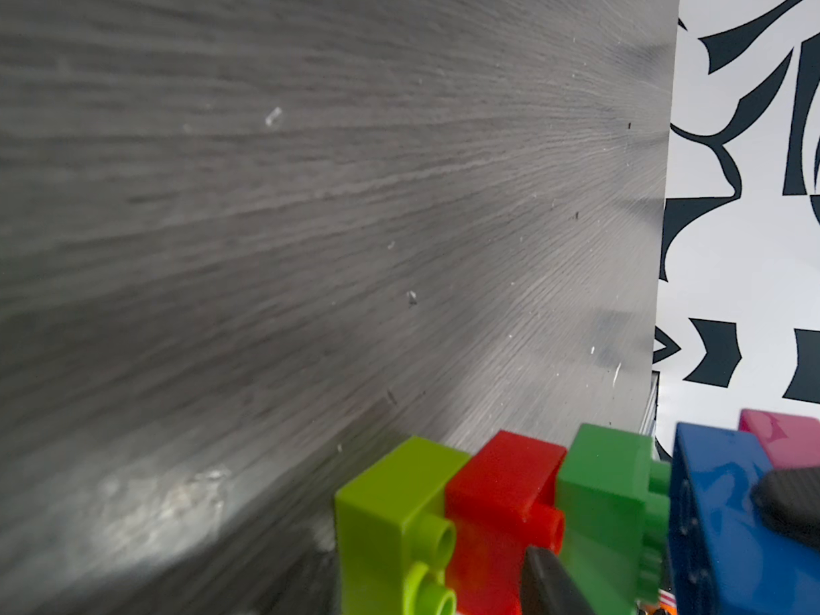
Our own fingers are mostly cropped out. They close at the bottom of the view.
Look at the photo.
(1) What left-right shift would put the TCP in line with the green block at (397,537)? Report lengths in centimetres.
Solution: About 0.4 cm left, I think.
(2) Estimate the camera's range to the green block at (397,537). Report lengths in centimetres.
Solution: I'd say 8.7 cm.
